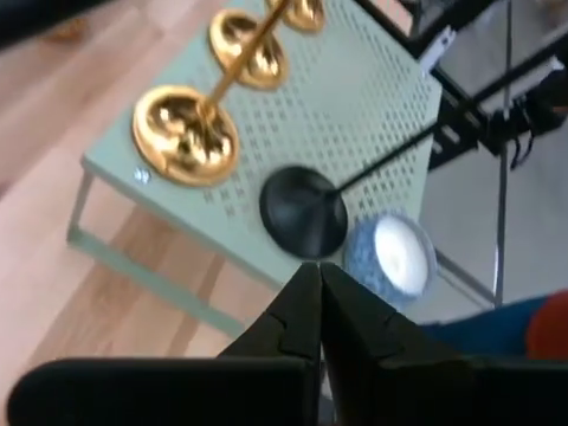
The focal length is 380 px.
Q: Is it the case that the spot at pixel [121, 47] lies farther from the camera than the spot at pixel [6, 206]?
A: yes
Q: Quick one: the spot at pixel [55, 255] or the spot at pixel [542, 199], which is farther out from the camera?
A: the spot at pixel [542, 199]
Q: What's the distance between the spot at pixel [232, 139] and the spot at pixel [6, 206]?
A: 20.9 cm
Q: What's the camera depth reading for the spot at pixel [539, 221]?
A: 275.5 cm
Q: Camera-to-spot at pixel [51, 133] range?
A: 36.0 cm
